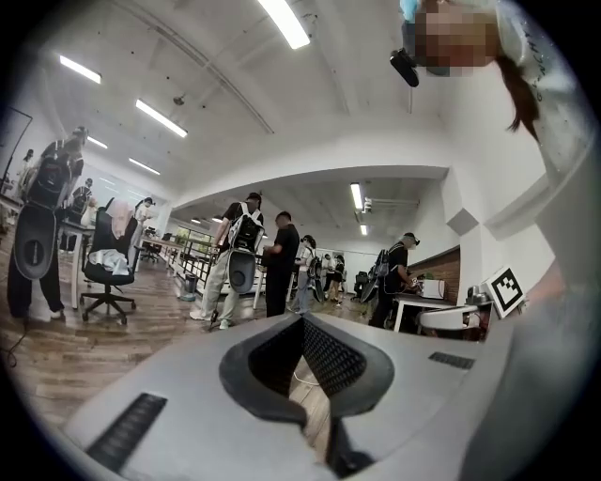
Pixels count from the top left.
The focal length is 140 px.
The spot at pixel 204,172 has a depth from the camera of 375 cm.
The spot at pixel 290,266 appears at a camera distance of 173 cm.
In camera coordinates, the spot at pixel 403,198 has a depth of 340 cm.
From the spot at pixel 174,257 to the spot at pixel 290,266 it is 427 cm.
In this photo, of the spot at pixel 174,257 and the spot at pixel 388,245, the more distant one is the spot at pixel 388,245.
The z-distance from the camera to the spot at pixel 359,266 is 575 cm.
